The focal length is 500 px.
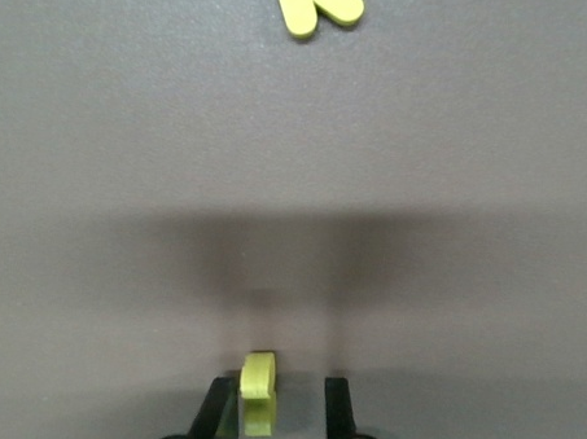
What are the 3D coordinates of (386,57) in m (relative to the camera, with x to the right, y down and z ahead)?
(0.027, -0.047, 0.145)

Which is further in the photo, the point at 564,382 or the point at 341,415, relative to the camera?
the point at 564,382

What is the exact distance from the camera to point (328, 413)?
0.136m

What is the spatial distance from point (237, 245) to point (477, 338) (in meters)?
0.083

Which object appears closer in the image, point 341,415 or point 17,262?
point 341,415

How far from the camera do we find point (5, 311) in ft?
0.528

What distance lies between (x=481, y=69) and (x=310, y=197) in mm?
63

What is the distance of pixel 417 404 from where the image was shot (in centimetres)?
16.6

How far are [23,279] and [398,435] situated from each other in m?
0.132

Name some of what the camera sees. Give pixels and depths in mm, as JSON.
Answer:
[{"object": "small yellow letter", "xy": [259, 378], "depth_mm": 152}]

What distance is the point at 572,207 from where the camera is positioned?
15.3 cm

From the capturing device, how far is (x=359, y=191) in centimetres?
15.3

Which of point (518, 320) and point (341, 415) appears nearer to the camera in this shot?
point (341, 415)

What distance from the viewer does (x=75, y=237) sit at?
0.156 meters

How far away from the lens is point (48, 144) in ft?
0.496

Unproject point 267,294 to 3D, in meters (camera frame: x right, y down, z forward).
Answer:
(-0.008, 0.024, 0.159)

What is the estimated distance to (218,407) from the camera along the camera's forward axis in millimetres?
142

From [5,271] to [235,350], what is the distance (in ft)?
0.248
